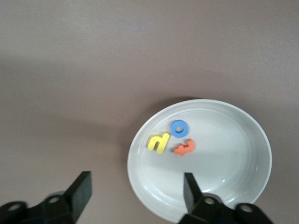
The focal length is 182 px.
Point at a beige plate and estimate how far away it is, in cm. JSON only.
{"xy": [243, 135], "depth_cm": 24.9}
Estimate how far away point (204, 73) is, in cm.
24.4
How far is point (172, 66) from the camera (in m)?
0.244
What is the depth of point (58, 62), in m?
0.254
